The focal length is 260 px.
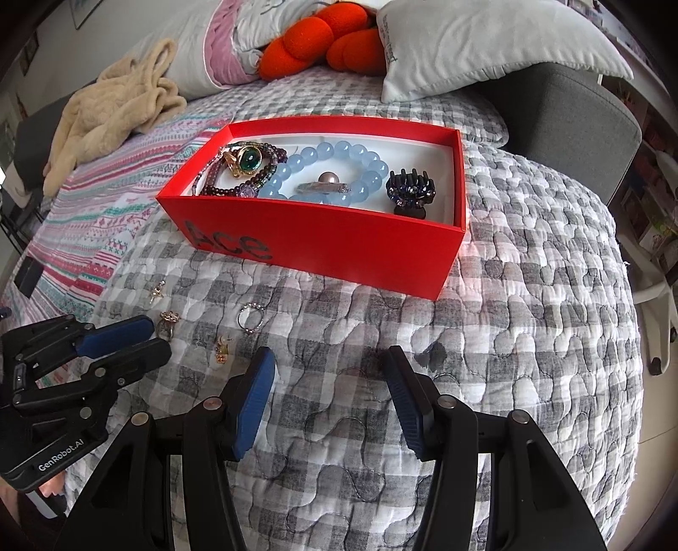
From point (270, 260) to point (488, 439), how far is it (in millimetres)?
148

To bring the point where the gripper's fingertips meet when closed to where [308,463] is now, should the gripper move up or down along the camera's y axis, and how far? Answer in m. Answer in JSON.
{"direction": "down", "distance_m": 0.046}

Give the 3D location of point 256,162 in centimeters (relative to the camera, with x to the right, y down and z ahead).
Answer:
(-5.2, -8.5, 16.0)

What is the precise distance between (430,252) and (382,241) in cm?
2.1

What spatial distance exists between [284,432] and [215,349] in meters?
0.063

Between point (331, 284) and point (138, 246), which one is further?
point (138, 246)

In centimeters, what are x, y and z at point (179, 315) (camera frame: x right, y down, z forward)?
(-10.1, 1.9, 15.2)

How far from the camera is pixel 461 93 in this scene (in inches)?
12.92

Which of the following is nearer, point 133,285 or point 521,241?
point 521,241

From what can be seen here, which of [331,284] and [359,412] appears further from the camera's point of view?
[331,284]

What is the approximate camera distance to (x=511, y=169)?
19.1 cm

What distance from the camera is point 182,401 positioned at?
0.397 ft

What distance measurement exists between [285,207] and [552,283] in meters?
0.176

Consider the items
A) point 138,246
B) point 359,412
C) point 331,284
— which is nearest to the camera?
point 359,412

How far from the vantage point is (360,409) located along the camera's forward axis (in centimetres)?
11.2

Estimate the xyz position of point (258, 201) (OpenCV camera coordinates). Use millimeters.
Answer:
(-34, -39, 113)

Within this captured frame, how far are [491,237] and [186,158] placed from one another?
0.449m

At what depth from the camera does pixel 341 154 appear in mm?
153

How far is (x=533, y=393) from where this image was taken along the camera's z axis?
99 mm

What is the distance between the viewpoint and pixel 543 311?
0.401 feet

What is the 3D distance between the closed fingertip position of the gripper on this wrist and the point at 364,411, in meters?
0.032

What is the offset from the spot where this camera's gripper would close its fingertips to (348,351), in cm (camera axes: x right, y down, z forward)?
(0.7, -0.4, -0.1)

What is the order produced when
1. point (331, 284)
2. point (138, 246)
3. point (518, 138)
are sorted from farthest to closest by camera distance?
point (518, 138)
point (138, 246)
point (331, 284)

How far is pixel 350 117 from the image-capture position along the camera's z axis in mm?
147

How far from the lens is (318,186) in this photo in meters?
0.131

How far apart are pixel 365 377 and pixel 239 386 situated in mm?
61

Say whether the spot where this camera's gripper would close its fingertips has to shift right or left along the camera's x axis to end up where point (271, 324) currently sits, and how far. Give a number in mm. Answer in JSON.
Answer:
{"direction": "left", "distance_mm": 35}
